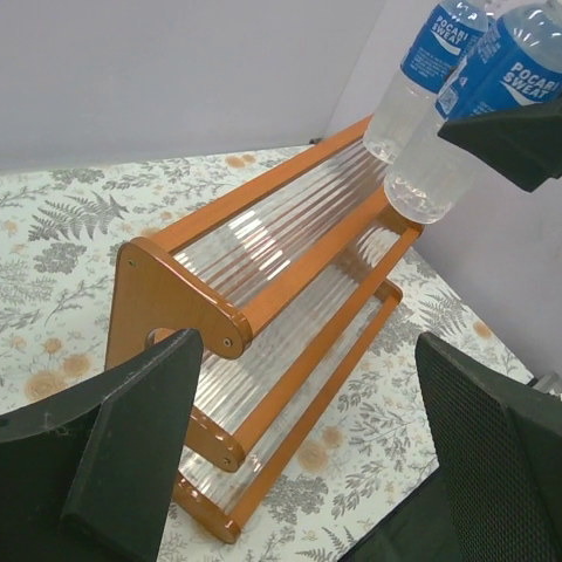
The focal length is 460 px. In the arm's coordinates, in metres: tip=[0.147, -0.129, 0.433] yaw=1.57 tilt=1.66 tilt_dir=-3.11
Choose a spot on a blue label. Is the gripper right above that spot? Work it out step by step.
Blue label: pixel (444, 40)
Where the gripper would land: below the picture
Gap right in the picture ~ 0.132 m
Gap up in the picture ~ 0.394 m
Picture right, in the arm's axes = (cos(yaw), sin(yaw)) = (cos(1.57), sin(1.57)) = (0.001, 1.000)
Picture up, in the arm's axes = (-sin(yaw), cos(yaw)) = (-1.000, 0.001)
Move = gap right * picture right + gap up * picture up = 0.132 * (0.001, 1.000) + 0.394 * (-1.000, 0.001) = (-0.394, 0.132) m
New position = tip + move = (0.147, -0.129) + (-0.394, 0.132) = (-0.247, 0.003) m
Length of the move = sqrt((-0.394)**2 + 0.132**2) = 0.416 m
Lined up (within 0.02 m)? 0.416 >= 0.02, so no
